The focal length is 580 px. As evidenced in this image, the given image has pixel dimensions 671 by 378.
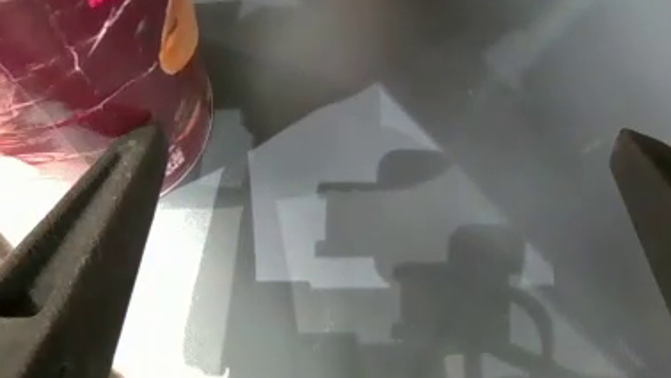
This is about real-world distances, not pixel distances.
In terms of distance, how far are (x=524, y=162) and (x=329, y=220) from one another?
8.0 centimetres

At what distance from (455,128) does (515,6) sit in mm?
65

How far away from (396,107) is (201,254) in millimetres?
88

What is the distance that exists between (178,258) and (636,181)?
0.135 meters

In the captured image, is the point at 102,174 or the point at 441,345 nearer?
the point at 102,174

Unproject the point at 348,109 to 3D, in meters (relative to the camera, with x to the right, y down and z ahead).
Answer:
(0.005, -0.029, 0.212)

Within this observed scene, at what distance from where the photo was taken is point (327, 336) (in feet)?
0.624

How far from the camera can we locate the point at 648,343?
0.211 m

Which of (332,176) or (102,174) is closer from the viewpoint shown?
(102,174)

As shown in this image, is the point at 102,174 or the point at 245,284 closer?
the point at 102,174

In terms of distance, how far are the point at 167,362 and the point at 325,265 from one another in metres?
0.057

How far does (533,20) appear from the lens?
23.8cm

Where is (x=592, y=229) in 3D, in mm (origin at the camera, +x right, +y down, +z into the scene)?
(98, 15, 219)

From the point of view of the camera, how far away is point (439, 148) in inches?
8.47

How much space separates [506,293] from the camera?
0.206 m

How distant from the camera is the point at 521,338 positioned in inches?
7.99

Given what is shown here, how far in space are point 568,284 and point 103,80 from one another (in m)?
0.175

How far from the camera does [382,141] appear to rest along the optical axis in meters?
0.211

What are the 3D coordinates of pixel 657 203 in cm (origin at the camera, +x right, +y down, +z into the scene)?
(5.7, 0.2, 10.2)

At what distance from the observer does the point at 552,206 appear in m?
0.219

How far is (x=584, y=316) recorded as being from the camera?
20.9cm
